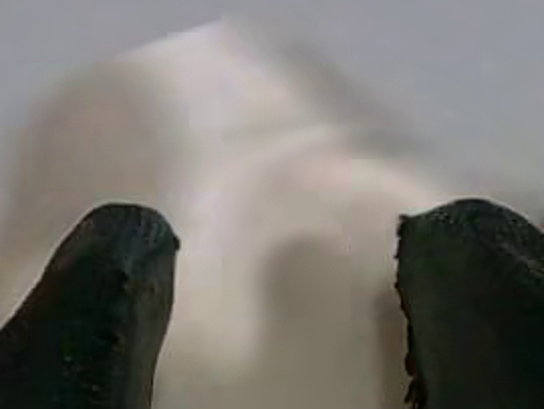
The point at (319, 154) has a depth from the camera of 15.4 centimeters.
Between the point at (210, 333) and the point at (538, 377), the object deeper in the scene is the point at (210, 333).
From the viewpoint of this photo, the point at (488, 83) is 17.5 centimeters away.
The distance from the camera to the point at (270, 95) is 18.5 centimeters.
From the lens, the point at (198, 117) is about 17.6 centimeters away.
